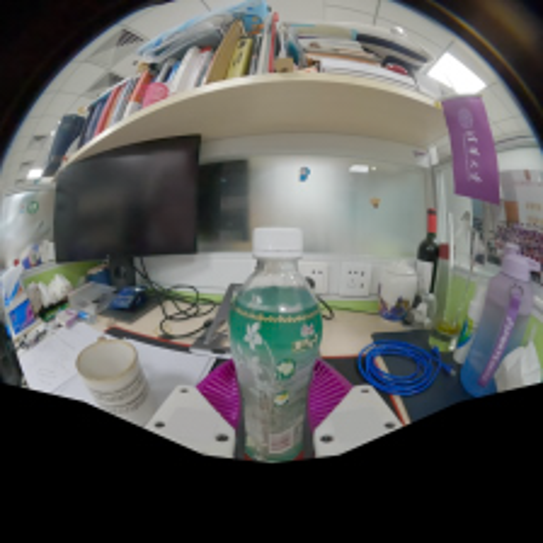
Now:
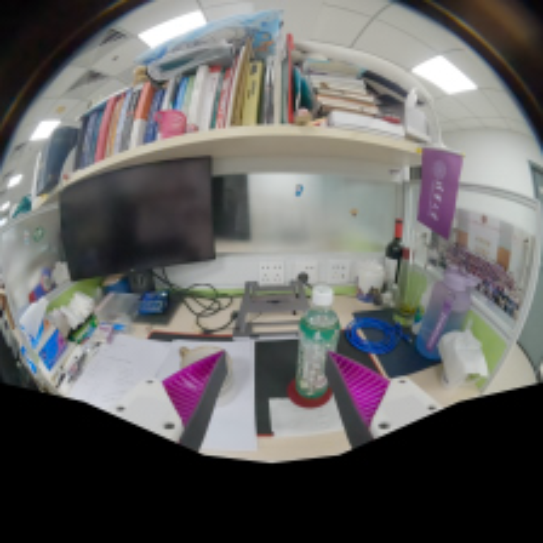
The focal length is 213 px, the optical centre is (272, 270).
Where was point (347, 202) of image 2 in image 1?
[366, 189]
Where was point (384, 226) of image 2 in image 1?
[414, 225]
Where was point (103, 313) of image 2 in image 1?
[74, 299]
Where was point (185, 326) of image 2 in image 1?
[148, 327]
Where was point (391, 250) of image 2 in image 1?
[424, 251]
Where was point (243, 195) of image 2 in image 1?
[238, 180]
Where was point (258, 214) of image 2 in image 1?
[254, 203]
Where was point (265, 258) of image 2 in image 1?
hidden
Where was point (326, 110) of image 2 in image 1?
[317, 64]
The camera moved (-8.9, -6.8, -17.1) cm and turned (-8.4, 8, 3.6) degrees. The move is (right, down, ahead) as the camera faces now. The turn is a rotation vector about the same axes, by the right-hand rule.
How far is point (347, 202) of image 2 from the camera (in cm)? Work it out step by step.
Match in image 1: (366, 189)
Lens distortion: too large to triangulate
Estimated depth ≈ 65.0 cm
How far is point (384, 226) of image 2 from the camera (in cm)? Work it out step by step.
Match in image 1: (414, 225)
Lens distortion: too large to triangulate
Estimated depth ≈ 67.7 cm
